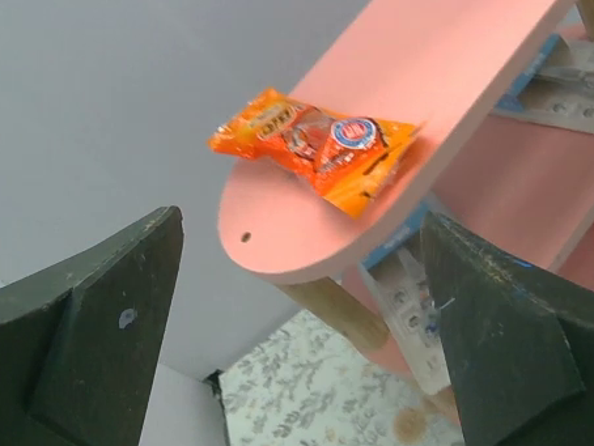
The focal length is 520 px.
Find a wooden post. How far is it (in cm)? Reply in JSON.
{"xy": [331, 304], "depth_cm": 38.5}
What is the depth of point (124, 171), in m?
0.618
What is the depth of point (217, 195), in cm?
67.0
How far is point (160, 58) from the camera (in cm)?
57.1
